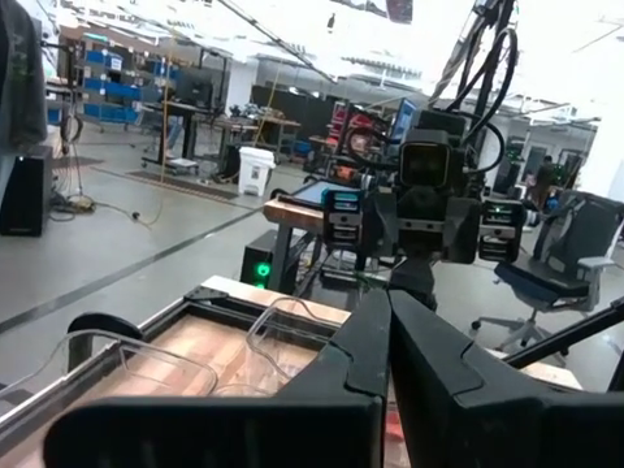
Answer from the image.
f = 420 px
measured depth of point (x=103, y=316) (m): 0.61
point (x=103, y=252) depth (m): 3.17
point (x=230, y=250) camera depth (m): 3.68
